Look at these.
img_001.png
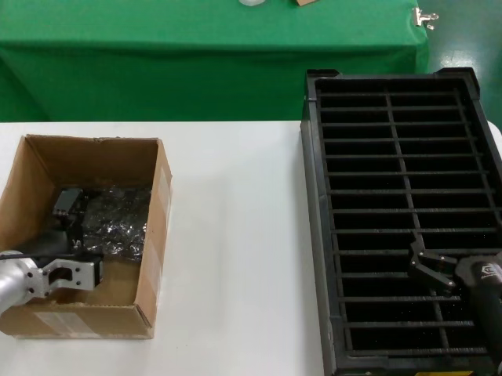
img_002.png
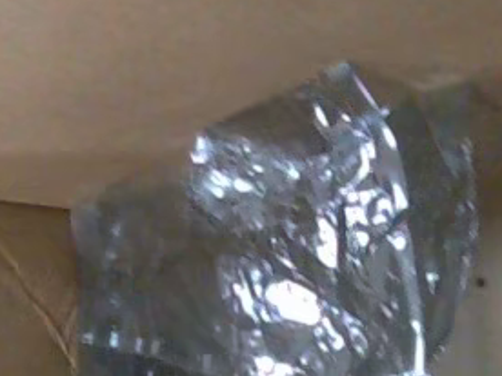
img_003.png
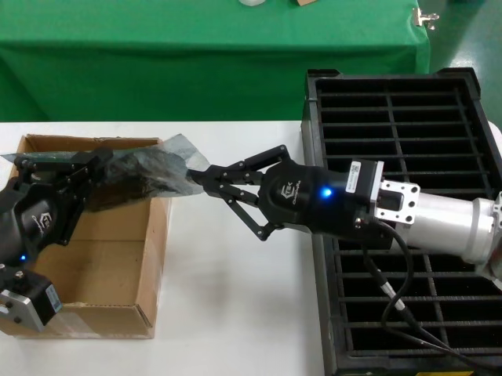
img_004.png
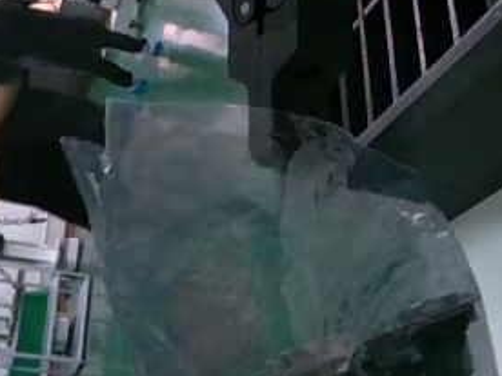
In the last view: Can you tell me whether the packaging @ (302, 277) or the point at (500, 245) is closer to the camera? The packaging @ (302, 277)
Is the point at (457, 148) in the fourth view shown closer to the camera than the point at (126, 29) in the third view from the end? No
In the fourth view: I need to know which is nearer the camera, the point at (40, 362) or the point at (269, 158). The point at (269, 158)
